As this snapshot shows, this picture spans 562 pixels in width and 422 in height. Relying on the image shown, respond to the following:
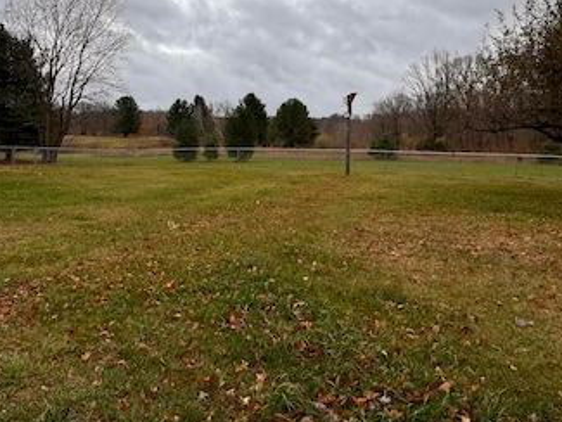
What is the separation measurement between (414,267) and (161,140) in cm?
3442

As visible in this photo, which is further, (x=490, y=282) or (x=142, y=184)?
(x=142, y=184)

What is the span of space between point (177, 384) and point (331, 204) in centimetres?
807

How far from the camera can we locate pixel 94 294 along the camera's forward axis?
198 inches

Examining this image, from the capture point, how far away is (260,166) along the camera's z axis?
24.0 meters

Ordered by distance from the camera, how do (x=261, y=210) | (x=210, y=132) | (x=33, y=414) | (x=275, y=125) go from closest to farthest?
(x=33, y=414) < (x=261, y=210) < (x=275, y=125) < (x=210, y=132)

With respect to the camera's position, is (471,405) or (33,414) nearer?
(33,414)

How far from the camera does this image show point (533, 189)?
1543 cm

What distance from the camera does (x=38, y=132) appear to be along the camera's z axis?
927 inches

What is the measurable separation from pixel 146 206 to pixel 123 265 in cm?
440

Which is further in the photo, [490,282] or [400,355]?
[490,282]

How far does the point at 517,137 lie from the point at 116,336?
3878 centimetres

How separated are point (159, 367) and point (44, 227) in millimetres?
5015

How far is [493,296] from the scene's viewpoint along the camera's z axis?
19.4 ft

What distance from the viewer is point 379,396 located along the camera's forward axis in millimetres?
3765

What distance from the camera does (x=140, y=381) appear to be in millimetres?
3674

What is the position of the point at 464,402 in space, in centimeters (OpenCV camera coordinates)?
(119, 126, 376)

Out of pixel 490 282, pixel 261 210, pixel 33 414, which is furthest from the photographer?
pixel 261 210

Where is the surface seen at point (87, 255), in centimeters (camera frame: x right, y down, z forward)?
(-281, 63, 628)

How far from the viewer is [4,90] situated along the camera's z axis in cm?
2262

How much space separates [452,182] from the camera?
17.1 meters

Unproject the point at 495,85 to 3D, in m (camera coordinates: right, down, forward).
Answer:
(5.15, -3.26, 12.26)

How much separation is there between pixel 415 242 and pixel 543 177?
17231mm
